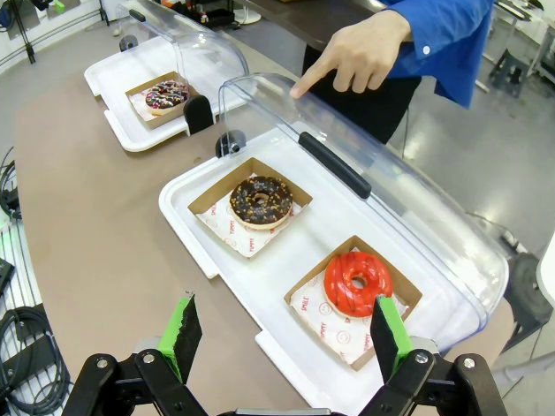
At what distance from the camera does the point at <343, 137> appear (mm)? I'd estimate 341 mm.
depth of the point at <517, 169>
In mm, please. The camera is 1876 mm from the point at <517, 169>.
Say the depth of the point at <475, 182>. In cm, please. The point at <475, 182> sits about 177.2 cm away.
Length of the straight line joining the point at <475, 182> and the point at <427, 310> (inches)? About 69.1 in, straight-line.
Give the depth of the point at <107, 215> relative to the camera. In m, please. Depth: 0.487 m.
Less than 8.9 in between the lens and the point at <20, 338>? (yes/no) no
